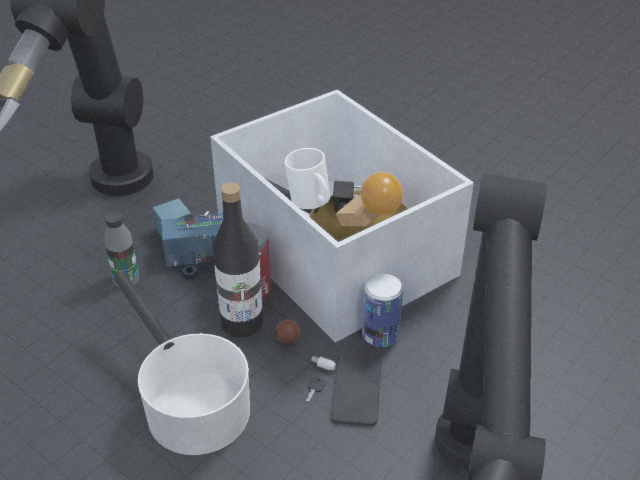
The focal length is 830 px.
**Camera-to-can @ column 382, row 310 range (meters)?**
1.40

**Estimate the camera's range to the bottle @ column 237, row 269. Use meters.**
1.37

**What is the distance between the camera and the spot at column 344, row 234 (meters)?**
1.68

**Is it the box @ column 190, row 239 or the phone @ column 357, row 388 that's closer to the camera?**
phone

